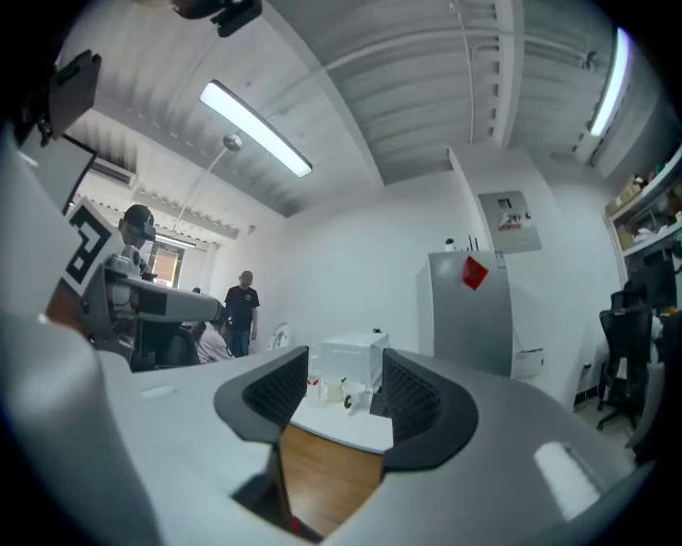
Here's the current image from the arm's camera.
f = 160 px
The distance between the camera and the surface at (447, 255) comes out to 0.83 m.
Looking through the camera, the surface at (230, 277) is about 3.10 m away.
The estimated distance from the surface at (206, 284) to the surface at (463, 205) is 5.51 m.
